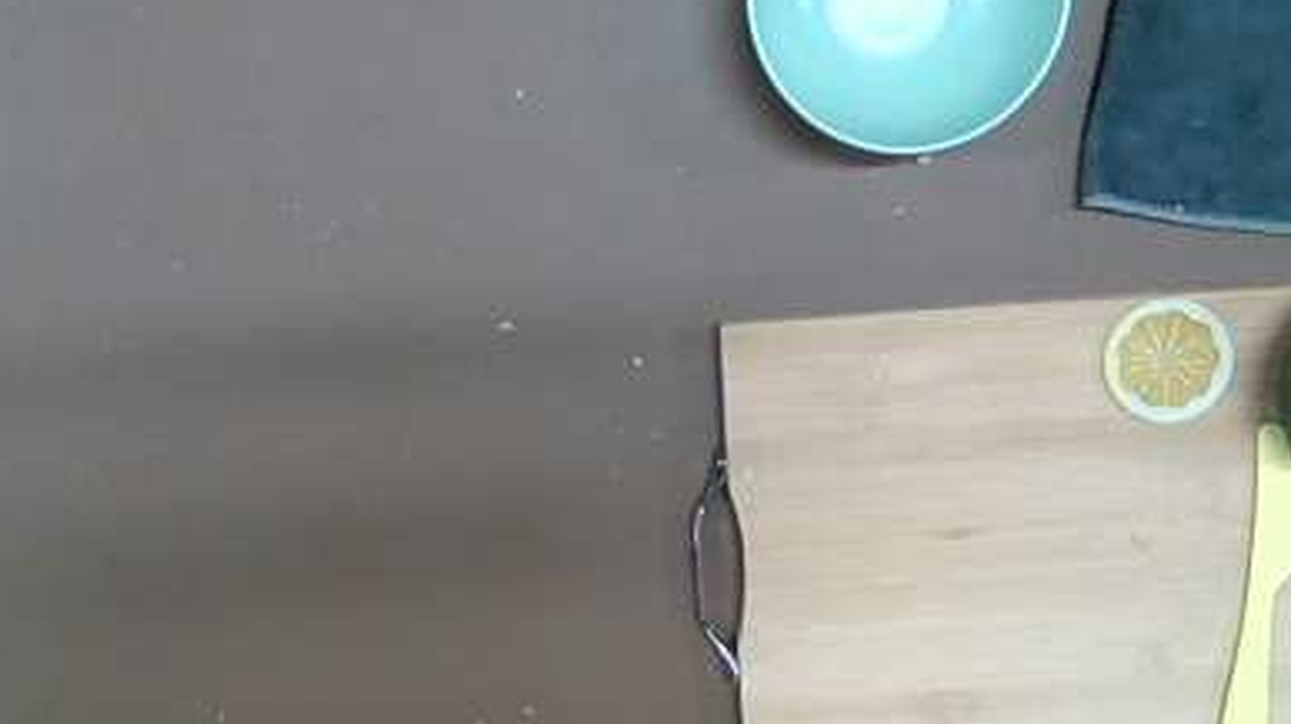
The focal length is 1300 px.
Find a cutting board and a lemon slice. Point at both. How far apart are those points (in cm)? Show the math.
Cutting board: at (992, 562), depth ≈ 61.3 cm
Lemon slice: at (1172, 351), depth ≈ 59.1 cm
Offset across the image ≈ 12.6 cm
Depth offset = 61.3 − 59.1 = 2.2 cm
Straight-line distance = √(offset across the image² + depth offset²) = √(12.6² + 2.2²) = 12.8 cm
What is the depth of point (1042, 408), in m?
0.60
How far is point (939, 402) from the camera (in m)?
0.60
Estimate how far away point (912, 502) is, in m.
0.61
